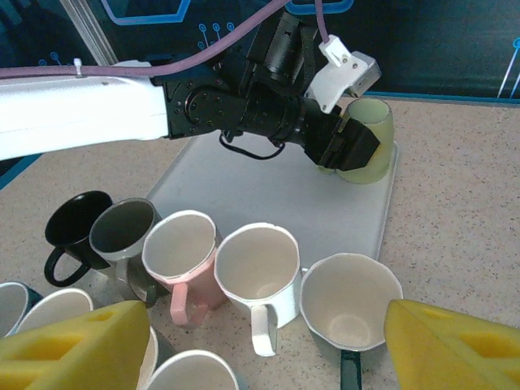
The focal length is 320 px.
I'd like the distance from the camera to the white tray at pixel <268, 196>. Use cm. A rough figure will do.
50 cm.
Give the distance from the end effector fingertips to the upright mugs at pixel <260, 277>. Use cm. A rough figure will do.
29 cm.
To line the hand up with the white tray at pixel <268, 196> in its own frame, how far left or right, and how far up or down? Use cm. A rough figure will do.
Right by 1 cm, then down by 15 cm.
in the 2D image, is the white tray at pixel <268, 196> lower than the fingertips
No.
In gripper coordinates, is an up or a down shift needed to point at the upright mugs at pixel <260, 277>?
Down.
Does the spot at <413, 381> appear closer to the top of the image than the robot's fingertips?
No.
